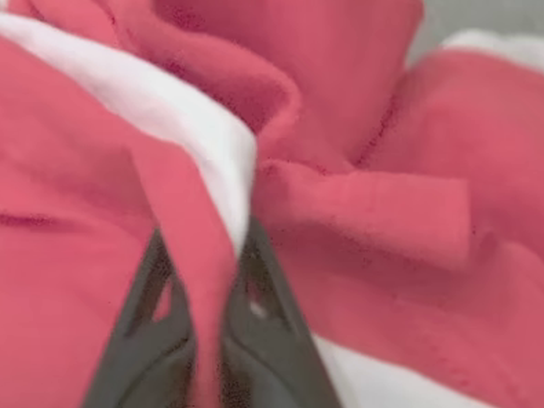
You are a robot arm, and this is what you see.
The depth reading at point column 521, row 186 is 120 mm.
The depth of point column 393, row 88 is 134 mm.
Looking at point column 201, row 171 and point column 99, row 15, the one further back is point column 99, row 15.
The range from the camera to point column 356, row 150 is 128 mm.
